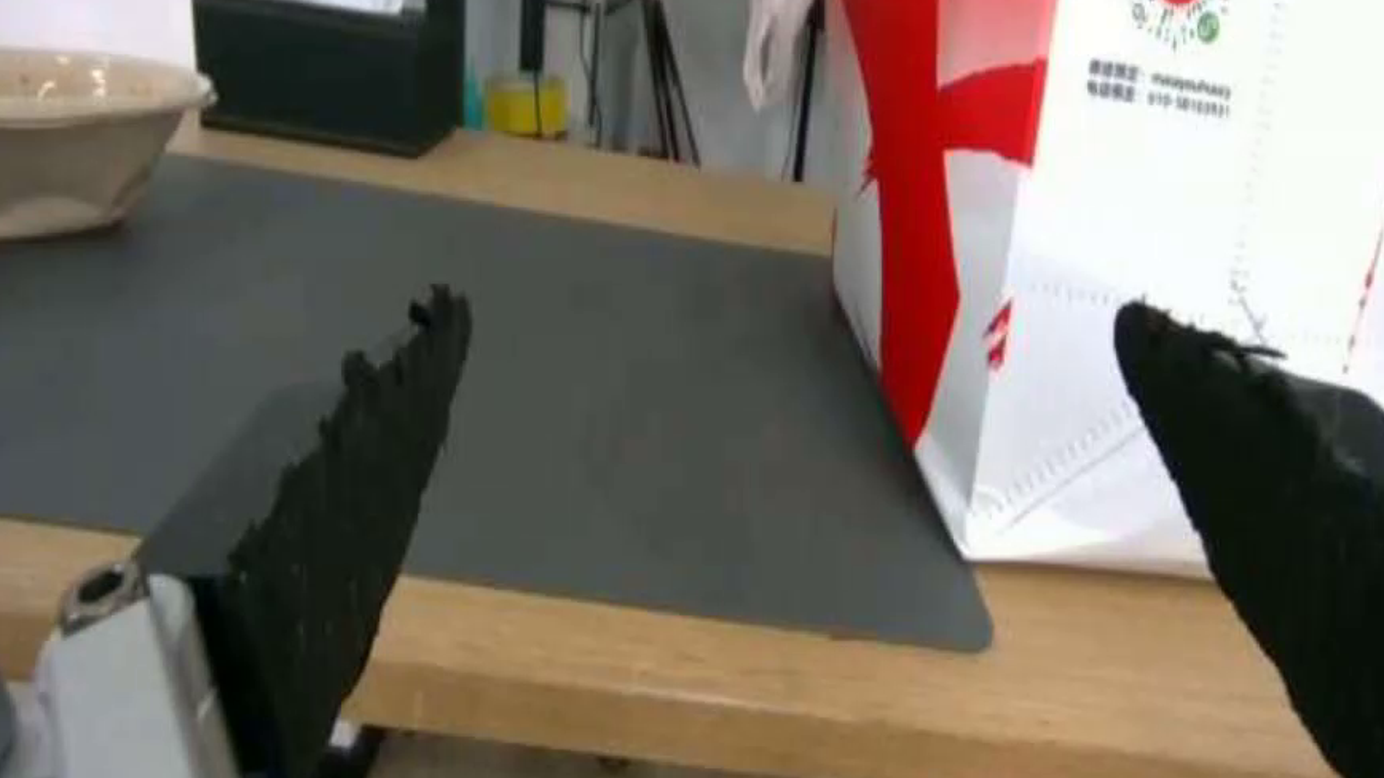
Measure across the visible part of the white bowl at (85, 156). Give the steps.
Real size ≈ 12.0 cm
Endpoints: (85, 53), (85, 228)
Size in the image = 228 - 53 = 175 px
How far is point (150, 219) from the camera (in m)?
0.541
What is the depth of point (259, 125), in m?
0.729
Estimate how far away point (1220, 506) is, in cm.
10.6
